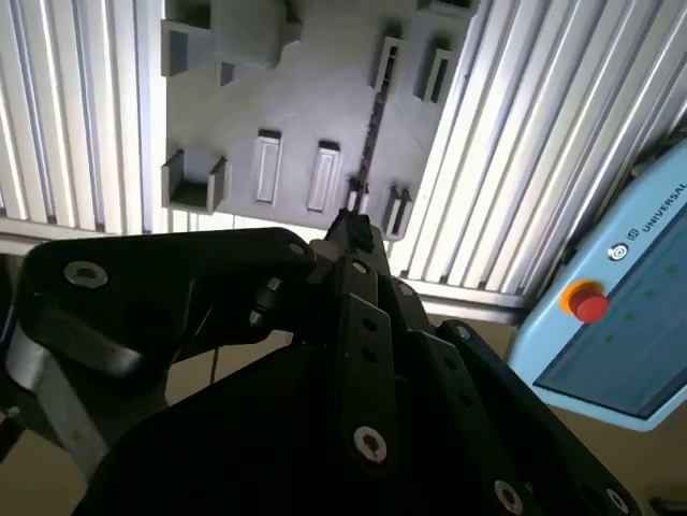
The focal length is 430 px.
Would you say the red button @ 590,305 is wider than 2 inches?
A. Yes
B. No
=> B
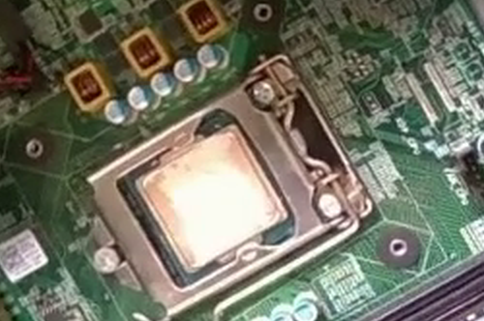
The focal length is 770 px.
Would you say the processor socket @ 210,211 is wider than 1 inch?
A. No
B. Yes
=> B
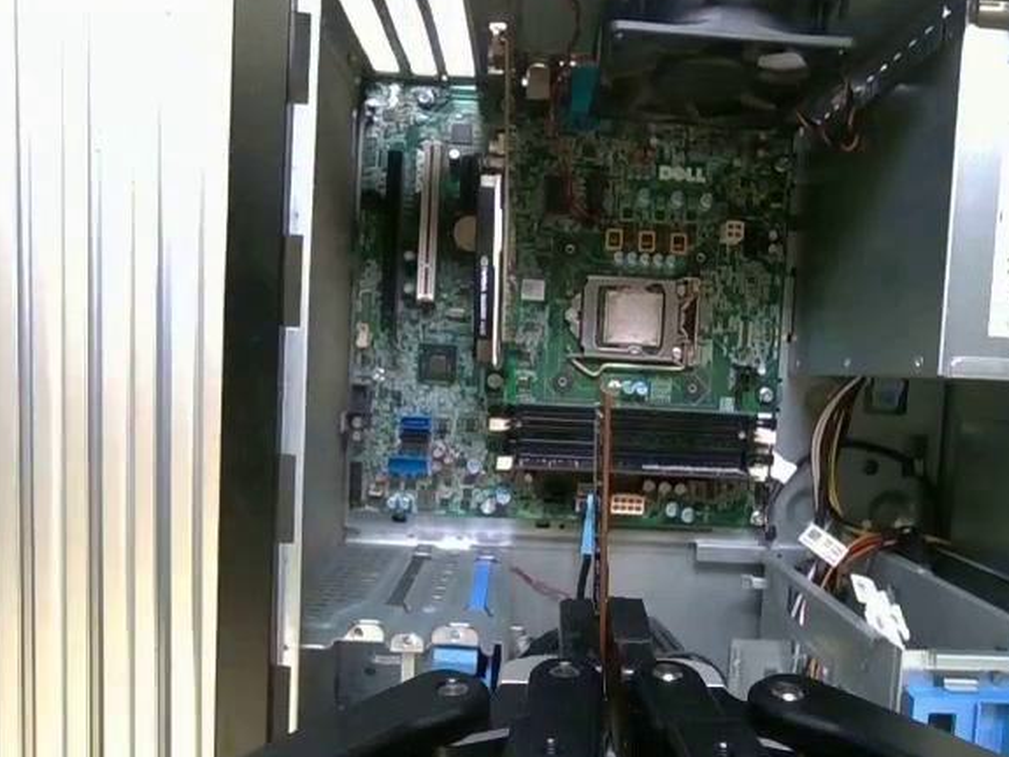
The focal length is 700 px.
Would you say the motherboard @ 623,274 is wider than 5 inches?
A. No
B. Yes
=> B
